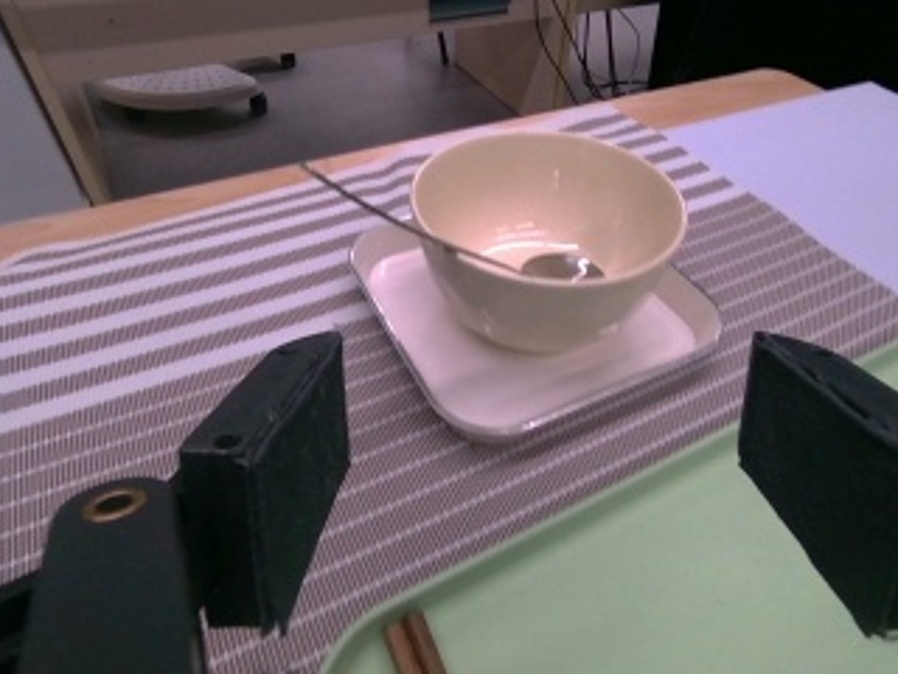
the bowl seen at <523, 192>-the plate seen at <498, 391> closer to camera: The plate.
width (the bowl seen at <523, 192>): 11.5 cm.
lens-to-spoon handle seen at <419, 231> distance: 24.7 cm.
